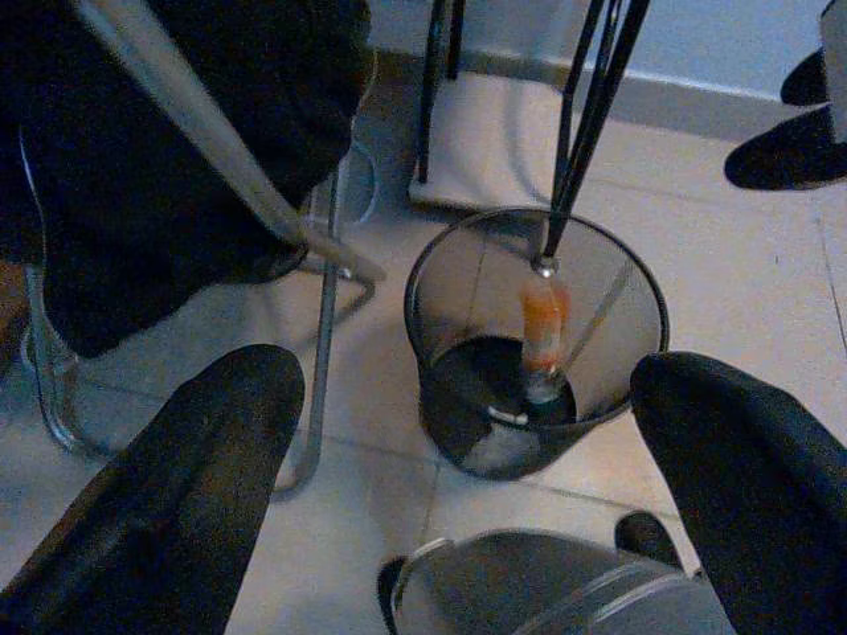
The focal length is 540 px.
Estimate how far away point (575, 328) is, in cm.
65.8
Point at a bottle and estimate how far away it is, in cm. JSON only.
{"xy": [545, 298], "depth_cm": 64.6}
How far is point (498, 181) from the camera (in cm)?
80.5
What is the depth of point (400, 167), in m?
0.904
